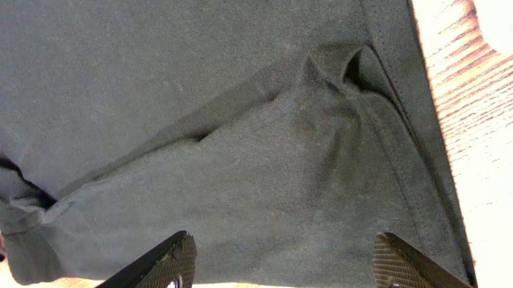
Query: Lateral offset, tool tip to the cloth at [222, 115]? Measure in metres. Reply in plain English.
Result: To be in line with the cloth at [222, 115], the fingertips should slide 0.039 m left.
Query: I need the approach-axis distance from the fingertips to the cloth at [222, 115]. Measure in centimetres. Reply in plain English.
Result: Looking down the gripper's axis, the fingertips are behind the cloth at [222, 115] by 10.3 cm.
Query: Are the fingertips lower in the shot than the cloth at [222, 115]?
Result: Yes.
